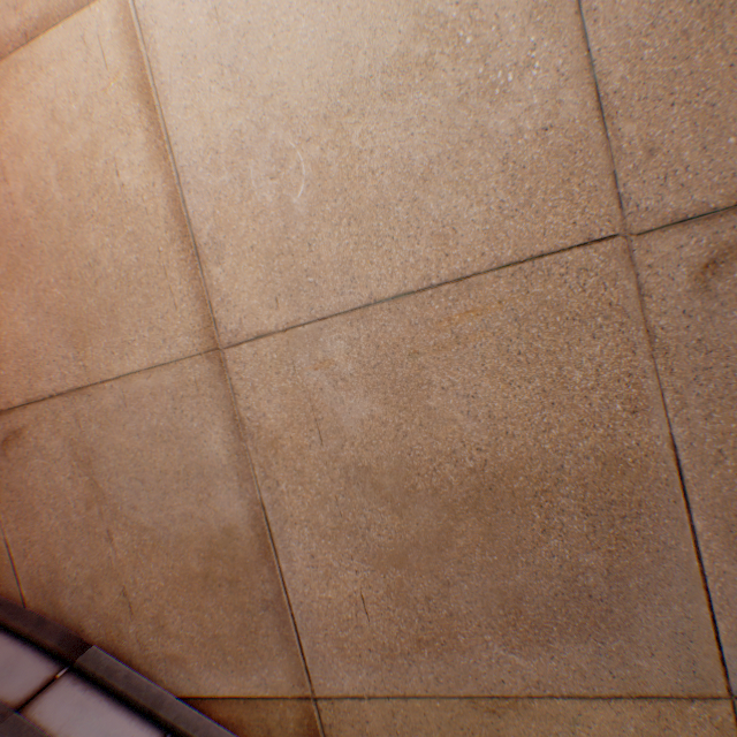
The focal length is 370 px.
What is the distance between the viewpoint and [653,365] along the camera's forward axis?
115 cm

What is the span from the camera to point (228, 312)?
4.88 ft

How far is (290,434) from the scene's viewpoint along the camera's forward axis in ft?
4.83

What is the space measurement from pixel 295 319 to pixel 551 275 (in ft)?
2.99

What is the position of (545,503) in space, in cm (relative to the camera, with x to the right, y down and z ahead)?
(61, 47, 127)

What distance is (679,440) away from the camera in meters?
1.15

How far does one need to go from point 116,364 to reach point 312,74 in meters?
1.42

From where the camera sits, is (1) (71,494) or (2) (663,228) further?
(1) (71,494)

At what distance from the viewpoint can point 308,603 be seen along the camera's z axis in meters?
1.53

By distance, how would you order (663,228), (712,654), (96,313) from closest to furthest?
(663,228), (712,654), (96,313)

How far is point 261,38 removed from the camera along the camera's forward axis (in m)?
1.35

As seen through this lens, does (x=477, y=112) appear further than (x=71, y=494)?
No

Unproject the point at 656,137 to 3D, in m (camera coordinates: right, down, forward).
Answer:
(0.86, -0.69, 1.10)

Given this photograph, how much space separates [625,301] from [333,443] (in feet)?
3.62

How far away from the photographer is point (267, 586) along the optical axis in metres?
1.56

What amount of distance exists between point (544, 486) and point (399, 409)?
1.84ft

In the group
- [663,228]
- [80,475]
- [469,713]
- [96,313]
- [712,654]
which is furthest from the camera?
[80,475]

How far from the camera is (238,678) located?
5.40 ft

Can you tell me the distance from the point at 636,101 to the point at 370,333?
107cm

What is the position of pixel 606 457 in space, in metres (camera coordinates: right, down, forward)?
(0.78, 0.29, 1.21)

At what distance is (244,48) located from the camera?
1369mm

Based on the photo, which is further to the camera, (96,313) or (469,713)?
(96,313)

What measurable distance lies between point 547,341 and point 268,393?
104cm
